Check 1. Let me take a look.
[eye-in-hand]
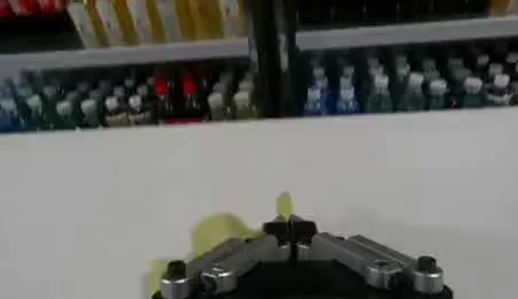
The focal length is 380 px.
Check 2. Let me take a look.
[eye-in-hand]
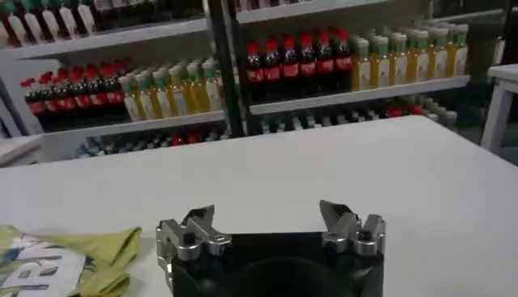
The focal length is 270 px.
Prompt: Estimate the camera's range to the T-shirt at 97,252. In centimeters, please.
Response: 33.6

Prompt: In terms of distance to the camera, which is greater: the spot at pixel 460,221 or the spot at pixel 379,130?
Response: spot at pixel 379,130

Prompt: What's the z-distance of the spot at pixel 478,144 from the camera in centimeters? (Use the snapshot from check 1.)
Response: 33.1

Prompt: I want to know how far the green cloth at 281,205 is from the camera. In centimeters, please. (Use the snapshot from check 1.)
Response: 30.3

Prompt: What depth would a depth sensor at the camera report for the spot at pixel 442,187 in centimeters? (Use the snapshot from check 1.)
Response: 29.5

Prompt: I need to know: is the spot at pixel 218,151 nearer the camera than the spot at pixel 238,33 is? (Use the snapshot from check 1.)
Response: yes

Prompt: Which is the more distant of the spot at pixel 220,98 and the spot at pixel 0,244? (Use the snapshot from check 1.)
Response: spot at pixel 220,98

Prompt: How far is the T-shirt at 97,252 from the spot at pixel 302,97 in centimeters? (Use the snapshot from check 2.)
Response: 91.5

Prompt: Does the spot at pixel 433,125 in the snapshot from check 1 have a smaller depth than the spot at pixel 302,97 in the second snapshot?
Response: yes

